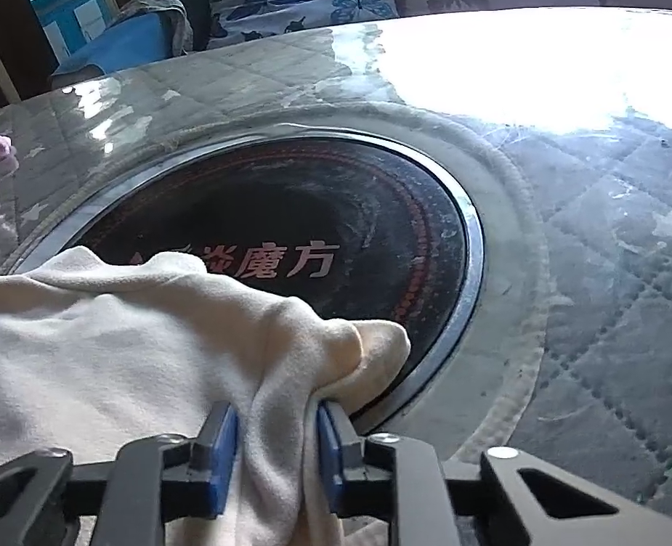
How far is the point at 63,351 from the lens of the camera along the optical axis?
19.9 cm

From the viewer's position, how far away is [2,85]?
234.5cm

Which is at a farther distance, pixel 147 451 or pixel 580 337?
pixel 580 337

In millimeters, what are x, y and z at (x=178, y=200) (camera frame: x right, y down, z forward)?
(-94, -44, 315)

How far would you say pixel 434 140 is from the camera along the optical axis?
300 mm

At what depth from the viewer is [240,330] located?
17.2cm

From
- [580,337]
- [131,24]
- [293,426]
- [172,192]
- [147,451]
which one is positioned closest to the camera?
[147,451]

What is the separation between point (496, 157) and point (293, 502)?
0.688 ft

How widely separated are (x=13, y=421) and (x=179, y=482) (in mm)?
117

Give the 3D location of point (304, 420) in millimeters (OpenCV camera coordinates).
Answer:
(-8, 41, 146)

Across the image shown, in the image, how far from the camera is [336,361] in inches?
6.14

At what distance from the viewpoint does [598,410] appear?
15.6 centimetres

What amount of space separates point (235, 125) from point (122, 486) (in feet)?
1.093

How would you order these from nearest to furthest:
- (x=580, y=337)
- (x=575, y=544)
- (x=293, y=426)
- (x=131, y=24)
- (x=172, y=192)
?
(x=575, y=544), (x=293, y=426), (x=580, y=337), (x=172, y=192), (x=131, y=24)

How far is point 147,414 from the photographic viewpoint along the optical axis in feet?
0.514

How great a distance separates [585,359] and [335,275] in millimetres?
112

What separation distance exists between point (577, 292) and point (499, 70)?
0.720 feet

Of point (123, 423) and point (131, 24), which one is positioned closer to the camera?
point (123, 423)

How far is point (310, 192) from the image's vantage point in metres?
0.292

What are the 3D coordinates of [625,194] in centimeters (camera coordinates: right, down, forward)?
(13.9, -3.8, 23.1)

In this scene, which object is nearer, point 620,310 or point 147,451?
point 147,451

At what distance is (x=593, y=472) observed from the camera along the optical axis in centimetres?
14.1

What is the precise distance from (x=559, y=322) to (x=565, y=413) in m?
0.040
